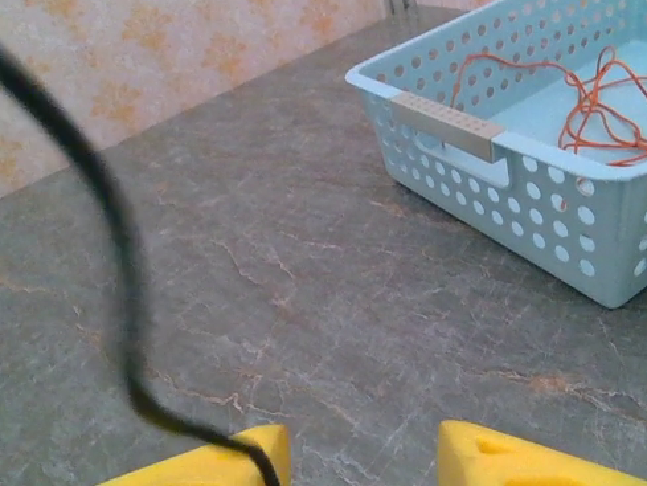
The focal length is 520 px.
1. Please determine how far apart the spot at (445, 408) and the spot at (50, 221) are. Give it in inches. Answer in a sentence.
The distance of the spot at (445, 408) from the spot at (50, 221) is about 16.6 in.
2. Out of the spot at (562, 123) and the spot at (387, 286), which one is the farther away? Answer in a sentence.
In this photo, of the spot at (562, 123) and the spot at (387, 286), the more distant one is the spot at (562, 123).
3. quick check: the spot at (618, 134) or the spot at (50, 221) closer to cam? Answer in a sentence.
Measured from the camera, the closer of the spot at (618, 134) and the spot at (50, 221) is the spot at (618, 134).
